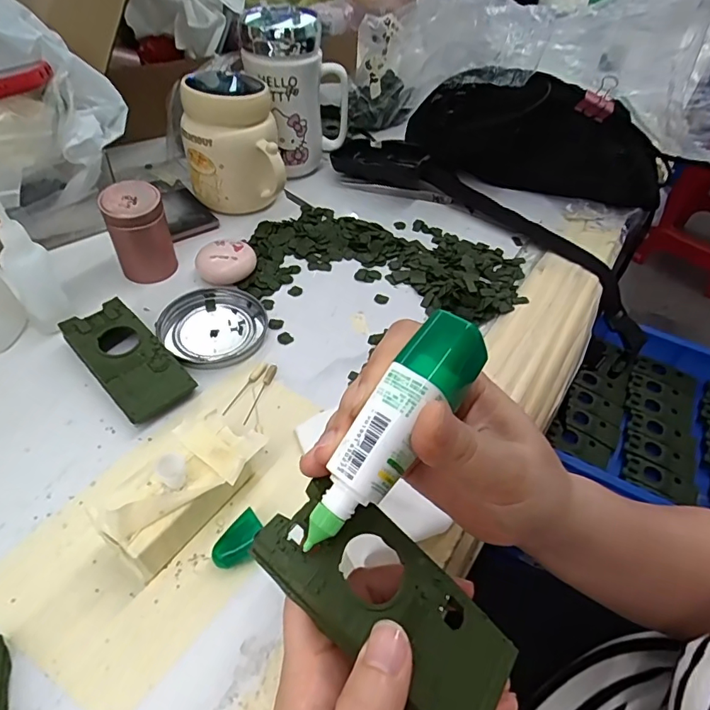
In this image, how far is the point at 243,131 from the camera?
0.421 m

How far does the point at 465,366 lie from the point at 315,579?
0.096 meters

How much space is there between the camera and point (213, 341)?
365 mm

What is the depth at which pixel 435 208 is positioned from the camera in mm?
517

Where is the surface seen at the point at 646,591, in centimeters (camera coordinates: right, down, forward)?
(16.4, 13.3, 27.3)

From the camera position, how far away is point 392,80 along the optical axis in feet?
2.203

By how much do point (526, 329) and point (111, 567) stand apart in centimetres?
32.4

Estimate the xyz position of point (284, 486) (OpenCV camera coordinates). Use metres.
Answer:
(-0.042, 0.078, 0.289)

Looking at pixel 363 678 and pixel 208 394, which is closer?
pixel 363 678

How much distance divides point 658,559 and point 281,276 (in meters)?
0.328

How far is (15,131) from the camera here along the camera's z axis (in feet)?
1.190

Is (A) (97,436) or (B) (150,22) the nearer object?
(A) (97,436)

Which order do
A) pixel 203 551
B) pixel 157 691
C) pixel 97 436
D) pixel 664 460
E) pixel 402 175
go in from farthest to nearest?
pixel 664 460 > pixel 402 175 > pixel 97 436 > pixel 203 551 > pixel 157 691

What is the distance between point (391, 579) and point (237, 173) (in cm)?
37.3

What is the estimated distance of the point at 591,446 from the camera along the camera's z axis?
2.525 ft

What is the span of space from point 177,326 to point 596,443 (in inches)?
26.85

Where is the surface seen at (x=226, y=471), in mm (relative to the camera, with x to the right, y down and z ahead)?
(-69, 62, 259)

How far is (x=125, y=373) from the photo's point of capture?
31.9 centimetres

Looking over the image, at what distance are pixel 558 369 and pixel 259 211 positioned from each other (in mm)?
313

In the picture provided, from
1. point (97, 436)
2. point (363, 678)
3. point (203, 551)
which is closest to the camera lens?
point (363, 678)

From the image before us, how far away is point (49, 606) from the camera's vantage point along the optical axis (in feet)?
0.793

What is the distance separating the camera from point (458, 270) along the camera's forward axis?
0.429 meters

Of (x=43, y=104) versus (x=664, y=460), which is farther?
(x=664, y=460)
